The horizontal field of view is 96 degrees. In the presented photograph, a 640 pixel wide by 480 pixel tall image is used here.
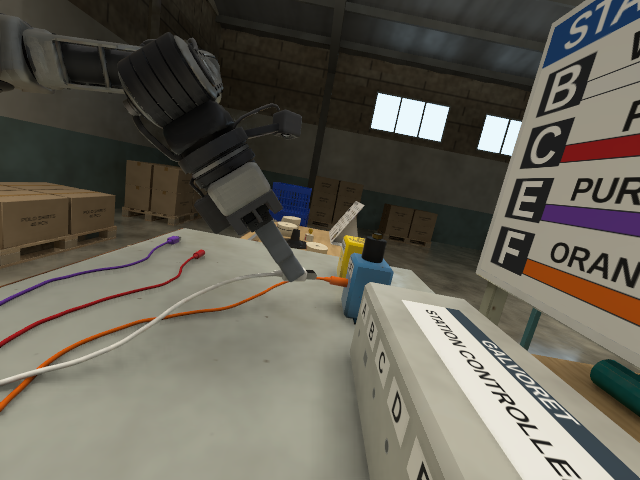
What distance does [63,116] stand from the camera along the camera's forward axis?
3.547m

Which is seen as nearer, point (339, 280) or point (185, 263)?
point (339, 280)

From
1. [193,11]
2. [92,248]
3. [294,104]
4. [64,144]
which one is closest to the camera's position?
[92,248]

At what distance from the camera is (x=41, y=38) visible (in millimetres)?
405

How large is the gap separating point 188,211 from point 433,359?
516.7 cm

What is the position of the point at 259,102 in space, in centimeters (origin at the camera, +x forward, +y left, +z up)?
(774.3, 163.7, 372.1)

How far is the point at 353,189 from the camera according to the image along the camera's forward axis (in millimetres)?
6803

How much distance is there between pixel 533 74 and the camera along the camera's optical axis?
7.059 meters

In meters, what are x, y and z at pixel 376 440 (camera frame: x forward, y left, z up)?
(0.196, -0.039, -0.137)

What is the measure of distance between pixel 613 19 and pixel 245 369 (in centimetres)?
47.7

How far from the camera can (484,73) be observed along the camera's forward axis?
716.0cm

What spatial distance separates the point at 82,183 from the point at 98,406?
16.489ft

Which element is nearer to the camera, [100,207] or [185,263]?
[185,263]

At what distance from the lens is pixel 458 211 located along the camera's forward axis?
8.259m

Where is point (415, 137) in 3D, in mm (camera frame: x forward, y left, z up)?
(7835, -2615, 2807)

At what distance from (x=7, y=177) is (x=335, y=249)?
377.6 cm

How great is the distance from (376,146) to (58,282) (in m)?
8.229

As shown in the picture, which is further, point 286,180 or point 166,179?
point 286,180

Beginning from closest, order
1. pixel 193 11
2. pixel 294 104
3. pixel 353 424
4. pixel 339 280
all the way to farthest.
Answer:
pixel 353 424 → pixel 339 280 → pixel 193 11 → pixel 294 104

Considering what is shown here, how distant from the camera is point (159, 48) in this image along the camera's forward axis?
22.3 cm

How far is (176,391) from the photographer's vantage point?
0.796 feet

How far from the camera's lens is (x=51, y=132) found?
3.433 metres

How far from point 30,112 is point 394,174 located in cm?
724.1
